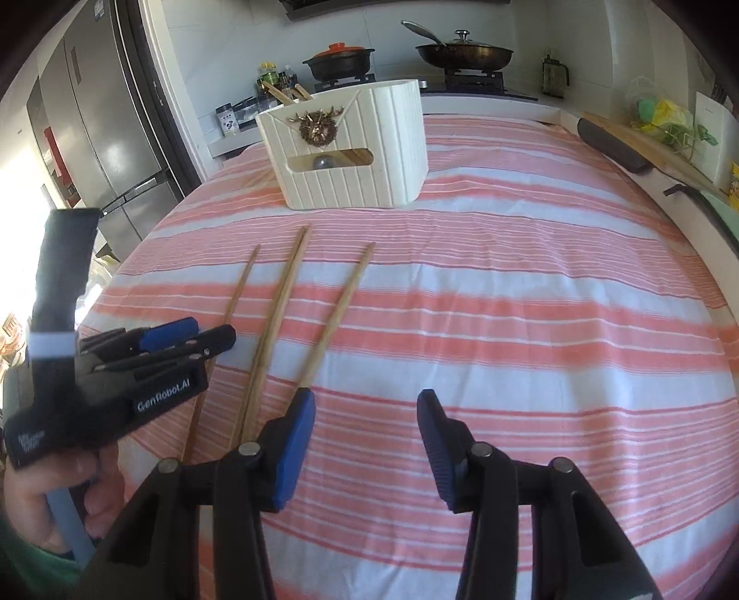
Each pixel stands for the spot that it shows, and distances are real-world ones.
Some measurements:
- est. distance pixel (437, 506) to pixel (215, 275): 271 mm
- pixel (430, 123) depth value: 502 mm
- chopsticks position in the image: (277, 314)
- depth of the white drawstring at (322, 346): not found
